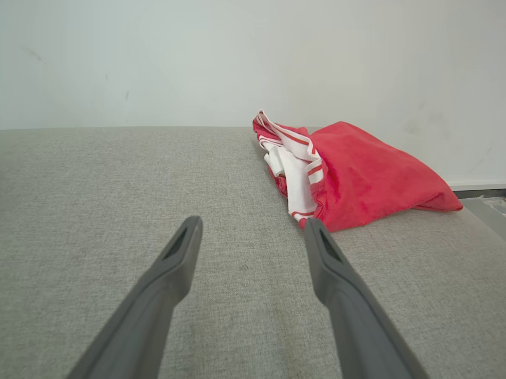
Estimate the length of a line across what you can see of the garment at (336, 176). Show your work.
Real span ~ 19.4 cm
Opposite edges: (268, 167), (452, 192)
Span in the image = sqrt((452 - 268)**2 + (192 - 167)**2) = 186 px
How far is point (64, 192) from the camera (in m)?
0.235
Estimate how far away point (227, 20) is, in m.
0.503
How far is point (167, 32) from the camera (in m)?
0.498
